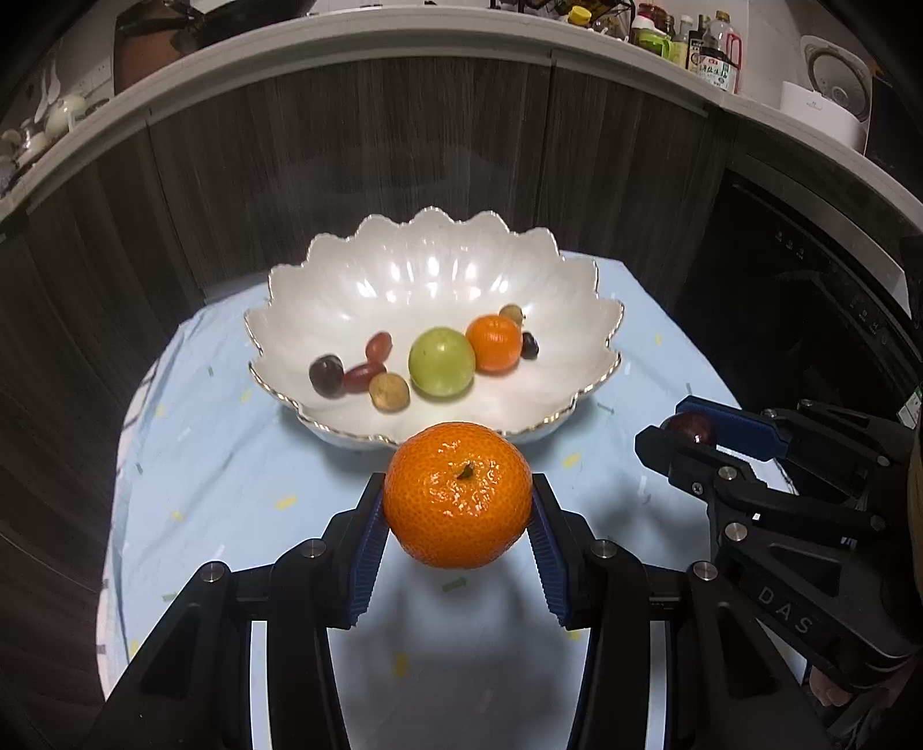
### Compute the position of the big mandarin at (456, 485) relative to the camera in cm. Axis convention: x right, y forward, z up.
(0.0, 9.4, -2.5)

